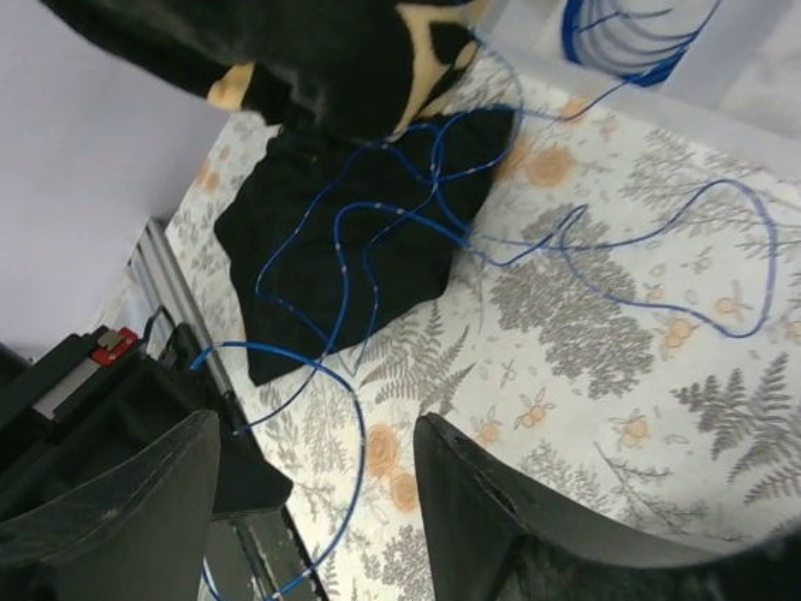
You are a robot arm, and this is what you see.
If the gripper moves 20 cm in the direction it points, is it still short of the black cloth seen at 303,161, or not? yes
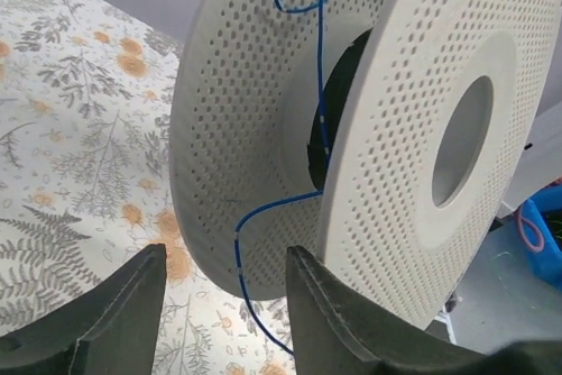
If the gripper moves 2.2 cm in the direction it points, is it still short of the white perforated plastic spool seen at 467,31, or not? yes
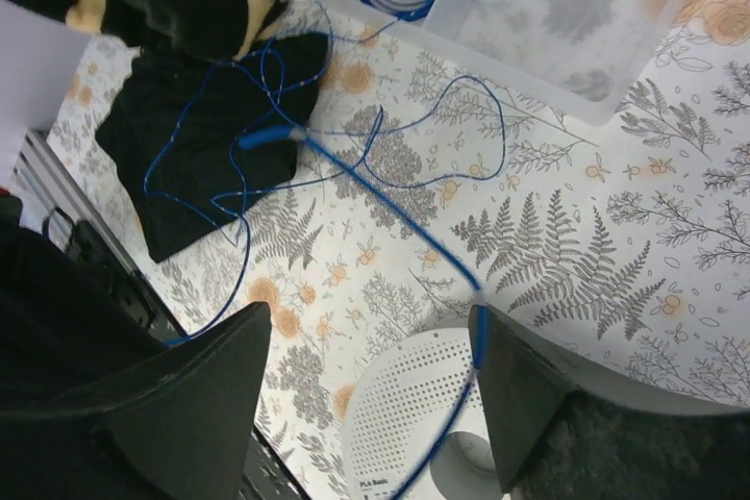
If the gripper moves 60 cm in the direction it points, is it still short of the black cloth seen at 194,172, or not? no
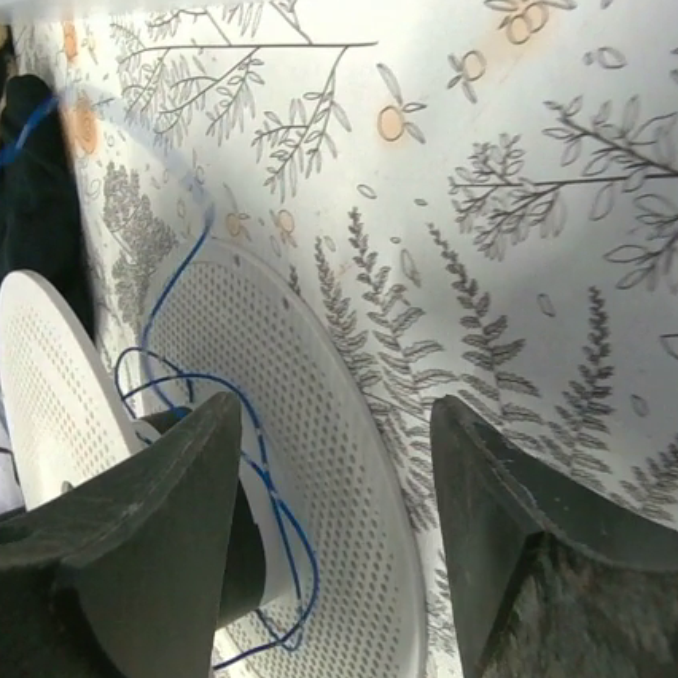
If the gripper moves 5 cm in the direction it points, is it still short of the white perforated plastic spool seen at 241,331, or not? yes
